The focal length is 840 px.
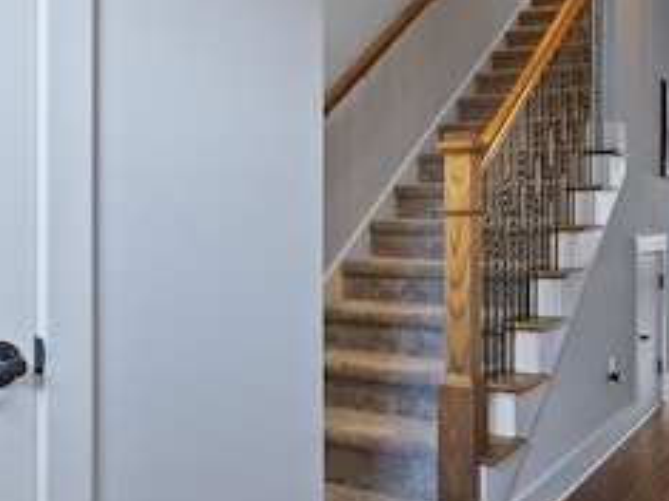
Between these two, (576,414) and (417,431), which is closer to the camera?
(417,431)

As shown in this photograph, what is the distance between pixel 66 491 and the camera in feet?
4.25

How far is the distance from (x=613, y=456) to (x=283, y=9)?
2.94 metres

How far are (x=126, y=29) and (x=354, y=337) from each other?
7.19ft

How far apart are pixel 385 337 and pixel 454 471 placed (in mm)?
744

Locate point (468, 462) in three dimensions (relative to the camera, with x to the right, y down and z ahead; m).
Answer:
(0.43, 0.67, 2.70)

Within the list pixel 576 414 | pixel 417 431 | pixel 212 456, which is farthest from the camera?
pixel 576 414

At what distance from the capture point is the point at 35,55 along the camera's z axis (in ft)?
4.02

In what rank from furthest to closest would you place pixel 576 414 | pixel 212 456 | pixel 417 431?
pixel 576 414 > pixel 417 431 > pixel 212 456

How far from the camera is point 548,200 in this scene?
11.4 ft

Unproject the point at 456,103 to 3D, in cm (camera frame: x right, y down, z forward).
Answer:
(72, -87, 493)

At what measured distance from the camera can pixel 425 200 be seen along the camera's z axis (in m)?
4.20

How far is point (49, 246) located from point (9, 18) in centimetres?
33

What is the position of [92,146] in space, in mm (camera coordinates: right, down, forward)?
(-383, -166, 1324)

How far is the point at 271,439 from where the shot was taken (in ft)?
5.78

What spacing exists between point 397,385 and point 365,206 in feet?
4.15

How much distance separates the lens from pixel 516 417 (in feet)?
9.61

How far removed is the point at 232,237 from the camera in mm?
1635

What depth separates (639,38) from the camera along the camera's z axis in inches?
173

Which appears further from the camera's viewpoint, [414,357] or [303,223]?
[414,357]

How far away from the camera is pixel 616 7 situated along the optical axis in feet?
13.3

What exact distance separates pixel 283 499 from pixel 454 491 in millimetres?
1058
